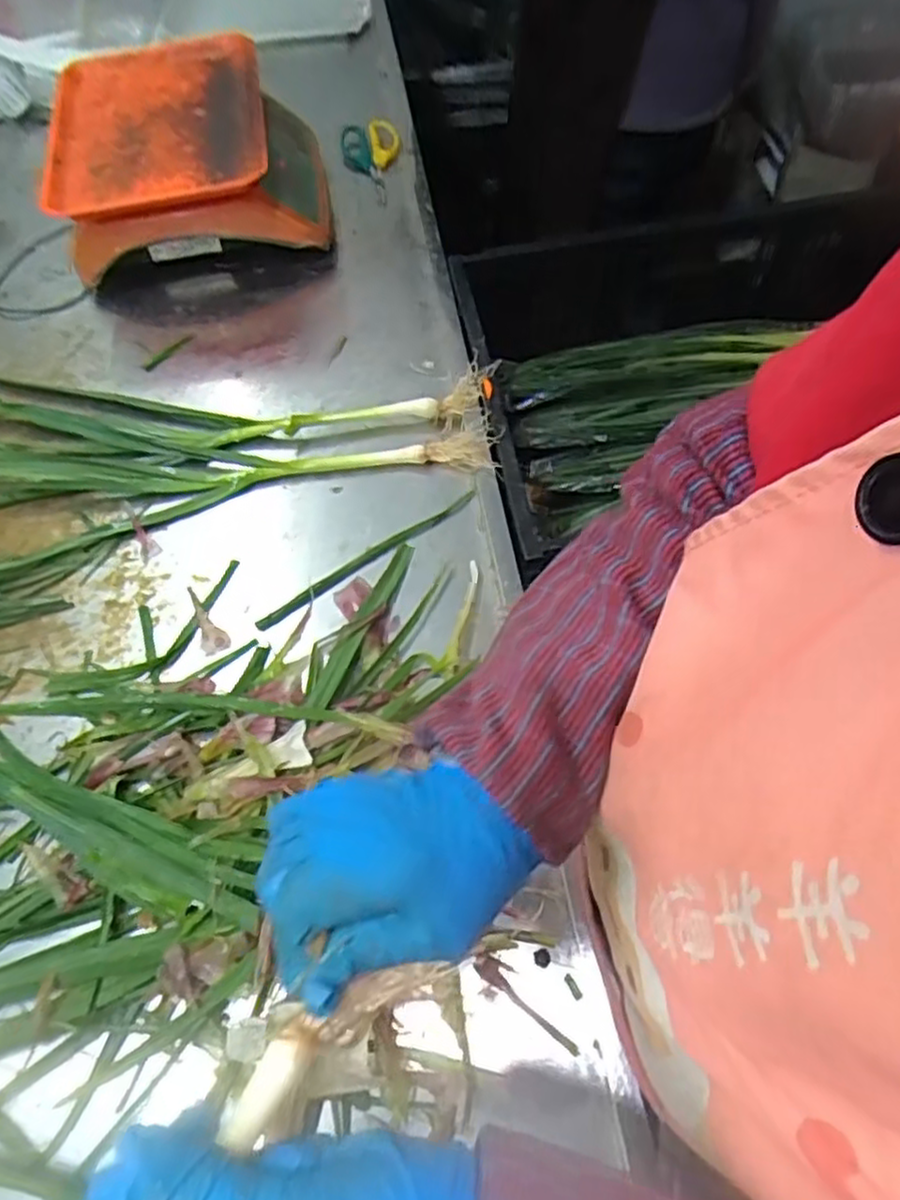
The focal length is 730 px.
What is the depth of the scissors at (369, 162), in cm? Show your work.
Opposite edges: (380, 119), (381, 203)
True size across the view ≈ 10.8 cm
Apparent size = √((381 − 380)² + (203 − 119)²) = 84 px
Depth = focal length × true size / apparent size = 730 × 10.8 / 84 = 93.9 cm
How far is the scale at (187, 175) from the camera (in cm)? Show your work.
Opposite edges: (39, 191), (330, 191)
True size across the view ≈ 34.3 cm
Apparent size = 330 − 39 = 291 px
Depth = focal length × true size / apparent size = 730 × 34.3 / 291 = 86.0 cm
